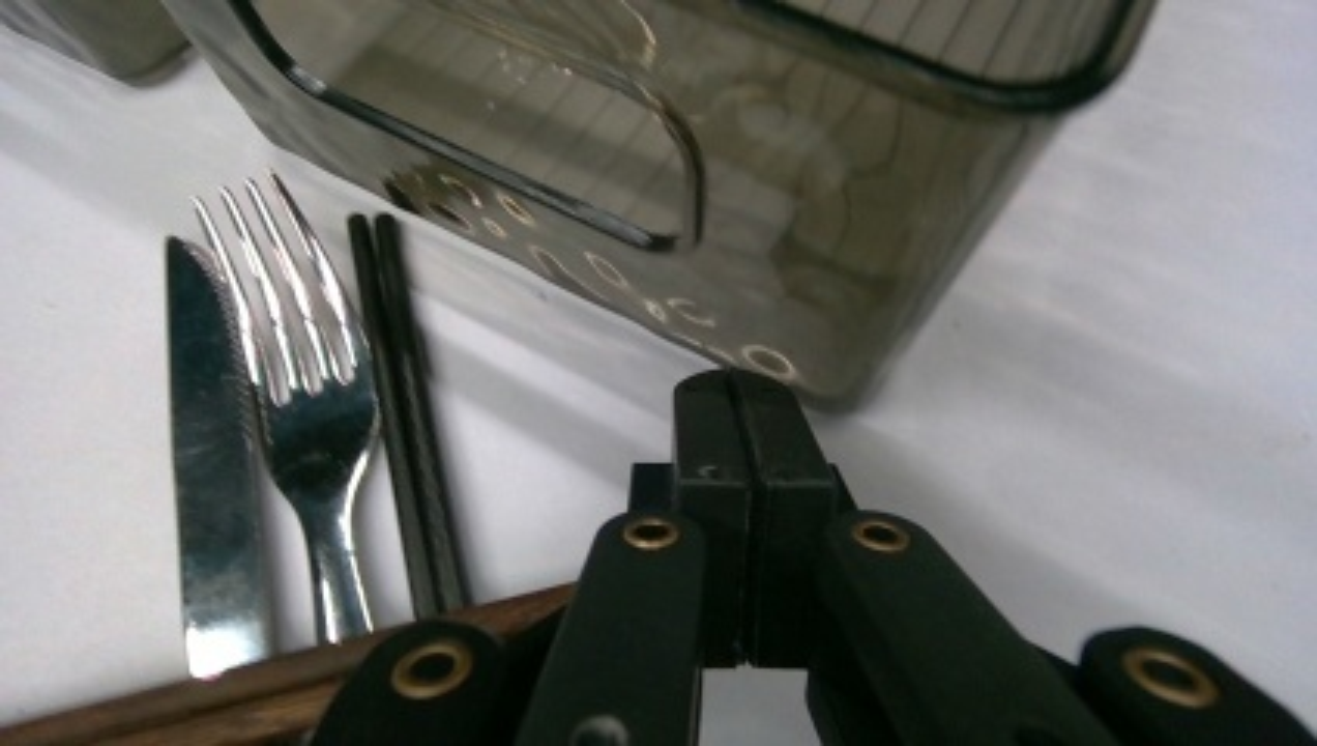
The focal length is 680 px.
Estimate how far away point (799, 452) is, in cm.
7.8
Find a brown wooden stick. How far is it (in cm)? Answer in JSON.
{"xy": [231, 697], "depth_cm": 8.4}
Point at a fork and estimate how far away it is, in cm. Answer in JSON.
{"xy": [312, 386], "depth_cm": 13.0}
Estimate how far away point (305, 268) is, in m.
0.142
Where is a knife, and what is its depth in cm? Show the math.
Pixel: (209, 467)
Endpoints: (172, 458), (259, 451)
Size in the image = sqrt((259 - 172)**2 + (458 - 451)**2) = 87 px
Actual size ~ 1.6 cm
Depth = focal length * actual size / size in the image = 680 * 1.6 / 87 = 12.5 cm
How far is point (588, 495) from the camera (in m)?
0.121
